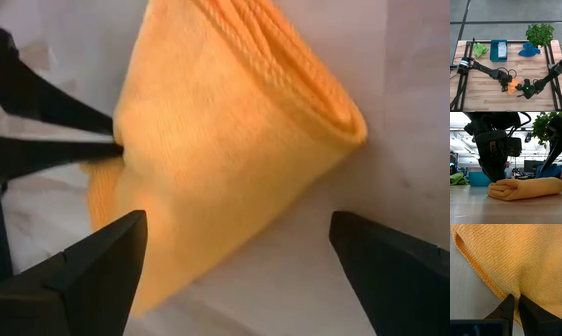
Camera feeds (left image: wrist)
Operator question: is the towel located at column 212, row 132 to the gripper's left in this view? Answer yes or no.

yes

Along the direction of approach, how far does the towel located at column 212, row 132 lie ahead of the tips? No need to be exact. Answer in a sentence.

The forward distance from the fingertips along the gripper's pointing direction to the towel located at column 212, row 132 is 2 cm.

